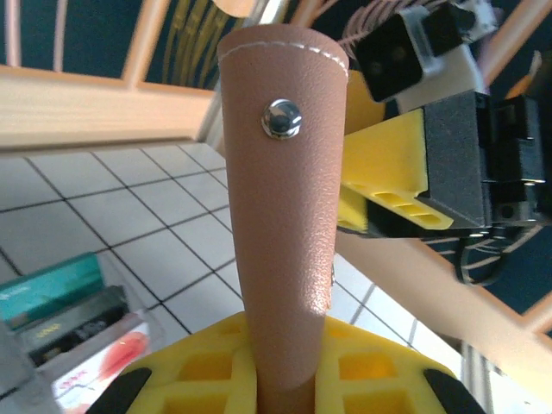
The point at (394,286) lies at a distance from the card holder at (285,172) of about 729 mm.
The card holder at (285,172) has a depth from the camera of 58 mm.
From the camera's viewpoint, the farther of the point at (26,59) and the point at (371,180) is the point at (26,59).
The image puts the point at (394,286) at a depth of 720 mm.
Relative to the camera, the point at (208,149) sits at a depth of 794 mm.
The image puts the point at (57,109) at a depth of 517 mm.
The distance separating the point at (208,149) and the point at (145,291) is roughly 456 mm.
